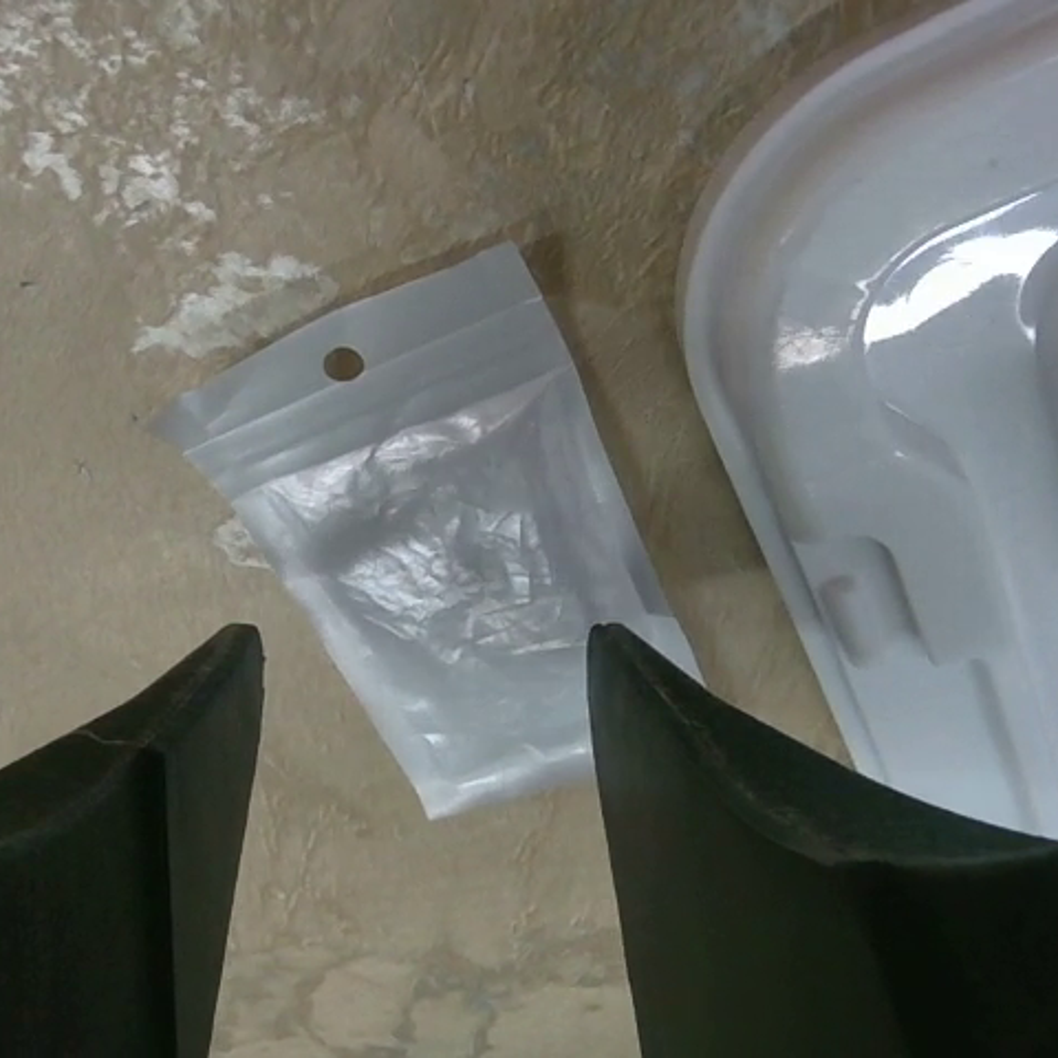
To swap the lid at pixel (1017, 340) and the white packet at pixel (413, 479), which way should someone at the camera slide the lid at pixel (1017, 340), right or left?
left
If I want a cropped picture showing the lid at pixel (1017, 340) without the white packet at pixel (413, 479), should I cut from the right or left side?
left
